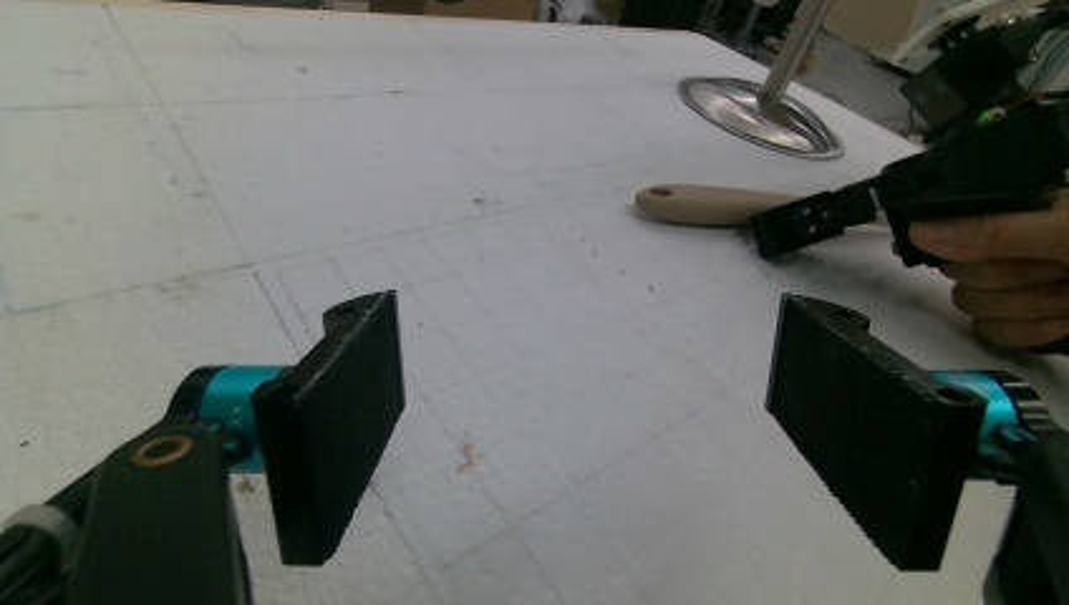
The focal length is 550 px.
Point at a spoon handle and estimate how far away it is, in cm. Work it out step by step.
Pixel: (699, 205)
Endpoints: (716, 228), (719, 187)
Size in pixels = sqrt((719 - 716)**2 + (228 - 187)**2) = 41 px
True size ~ 2.2 cm
Distance = focal length * true size / size in pixels = 550 * 2.2 / 41 = 29.5 cm
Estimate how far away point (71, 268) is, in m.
0.17
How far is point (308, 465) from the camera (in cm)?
6.8
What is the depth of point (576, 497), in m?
0.16
